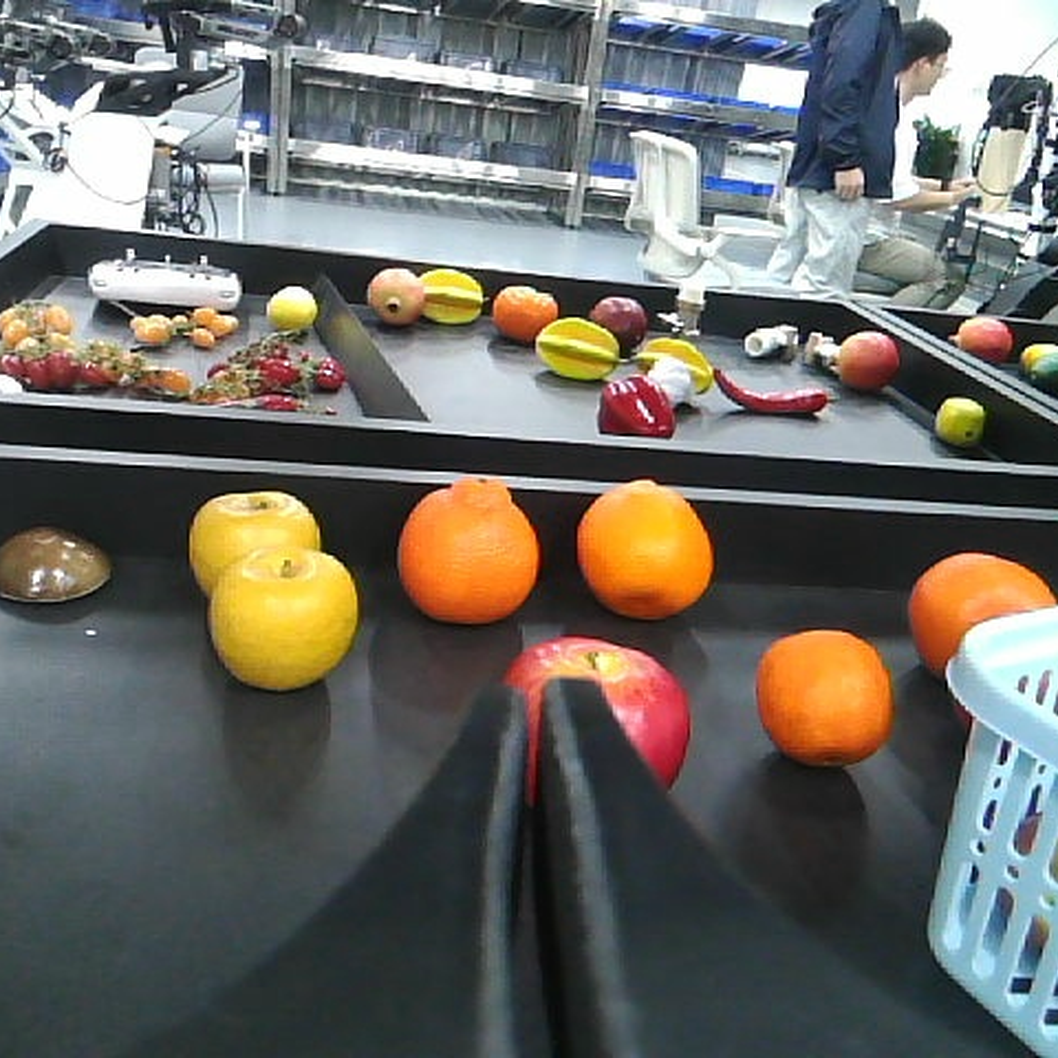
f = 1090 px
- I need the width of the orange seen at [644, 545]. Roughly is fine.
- 0.09 m
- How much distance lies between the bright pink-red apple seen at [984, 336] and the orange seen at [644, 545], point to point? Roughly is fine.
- 1.10 m
